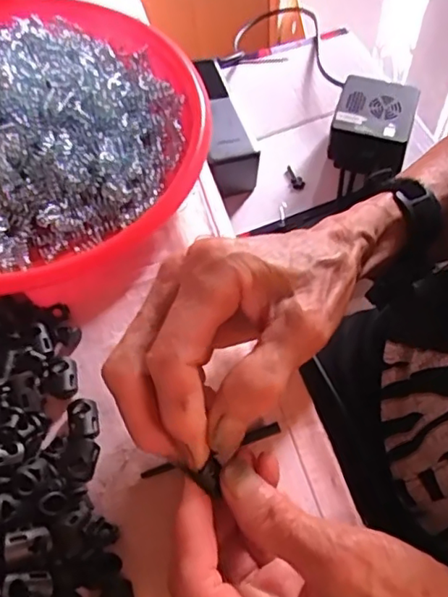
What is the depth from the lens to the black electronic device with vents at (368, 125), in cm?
56.7
